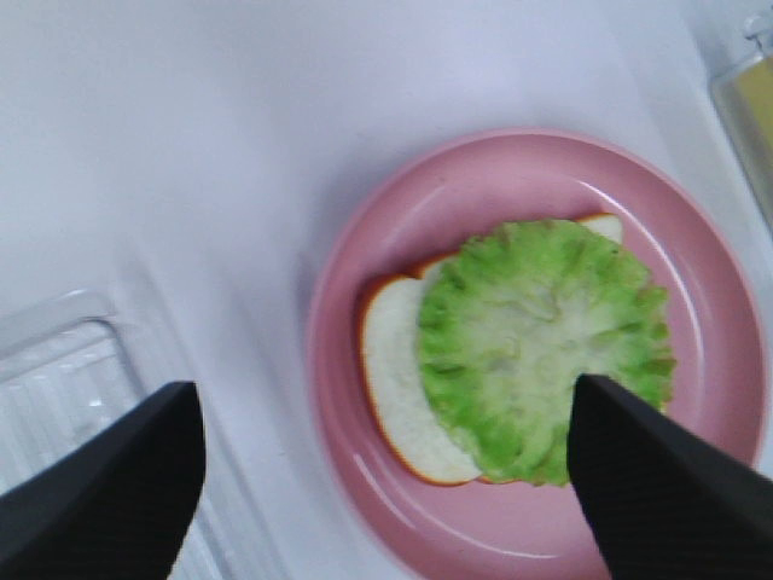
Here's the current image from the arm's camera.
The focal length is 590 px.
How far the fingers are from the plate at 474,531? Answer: around 18.0 cm
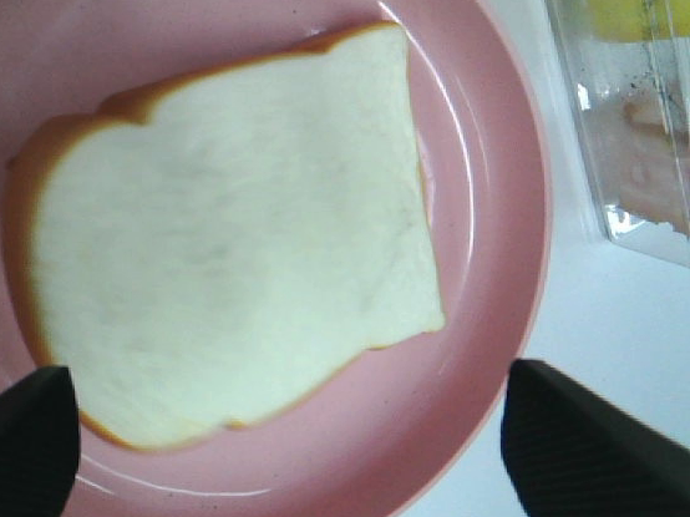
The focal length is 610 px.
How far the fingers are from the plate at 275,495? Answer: around 11.6 cm
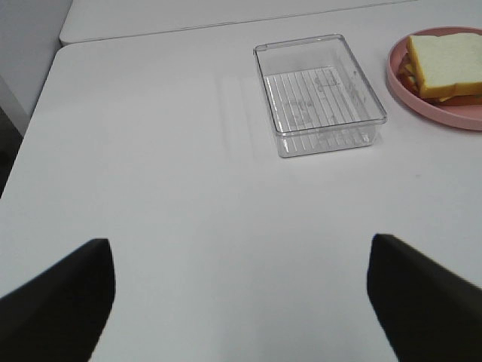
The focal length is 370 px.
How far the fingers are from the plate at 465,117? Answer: around 44.5 cm
